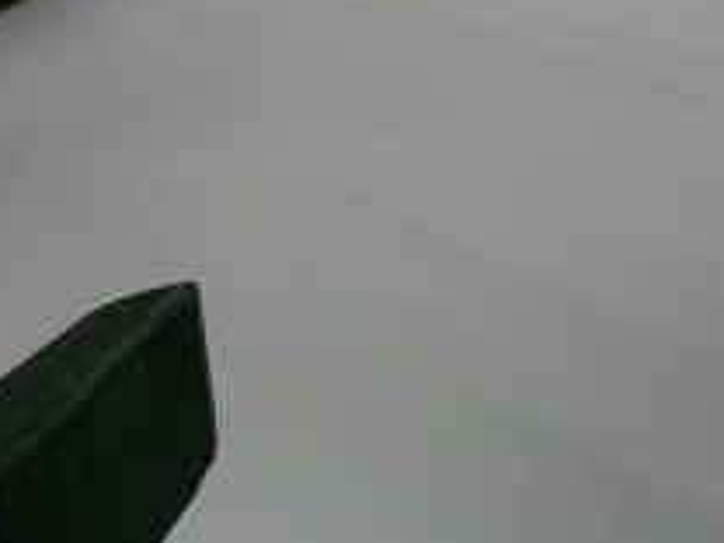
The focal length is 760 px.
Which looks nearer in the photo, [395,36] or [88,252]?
[88,252]

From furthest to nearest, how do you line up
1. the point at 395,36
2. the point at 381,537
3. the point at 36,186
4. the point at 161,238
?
the point at 395,36
the point at 36,186
the point at 161,238
the point at 381,537

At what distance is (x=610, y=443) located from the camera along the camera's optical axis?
0.197 meters

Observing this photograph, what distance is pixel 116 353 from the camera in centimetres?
7.9

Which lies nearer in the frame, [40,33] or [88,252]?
[88,252]

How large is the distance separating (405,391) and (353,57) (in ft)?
0.613

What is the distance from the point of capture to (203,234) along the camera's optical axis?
290 millimetres

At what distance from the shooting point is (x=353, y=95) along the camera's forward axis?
33.3 cm

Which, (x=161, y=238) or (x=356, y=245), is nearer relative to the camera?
(x=356, y=245)

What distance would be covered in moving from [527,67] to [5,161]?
224 mm

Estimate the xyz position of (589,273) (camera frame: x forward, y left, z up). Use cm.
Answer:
(23.9, -7.4, -0.1)

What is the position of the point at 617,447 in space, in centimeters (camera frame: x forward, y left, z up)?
(19.6, -6.9, -4.8)

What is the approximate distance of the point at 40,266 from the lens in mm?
296

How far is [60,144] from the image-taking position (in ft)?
1.140

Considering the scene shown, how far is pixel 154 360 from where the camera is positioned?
0.085 meters

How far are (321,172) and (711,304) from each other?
15.5 cm

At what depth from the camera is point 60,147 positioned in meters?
0.346

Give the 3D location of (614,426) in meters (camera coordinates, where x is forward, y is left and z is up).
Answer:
(0.201, -0.069, -0.043)

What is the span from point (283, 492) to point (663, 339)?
11.7 centimetres

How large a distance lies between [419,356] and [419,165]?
0.090 m

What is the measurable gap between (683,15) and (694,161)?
0.343ft

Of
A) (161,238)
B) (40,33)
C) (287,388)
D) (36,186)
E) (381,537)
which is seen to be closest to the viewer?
(381,537)

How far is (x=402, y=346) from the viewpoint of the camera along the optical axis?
0.772ft
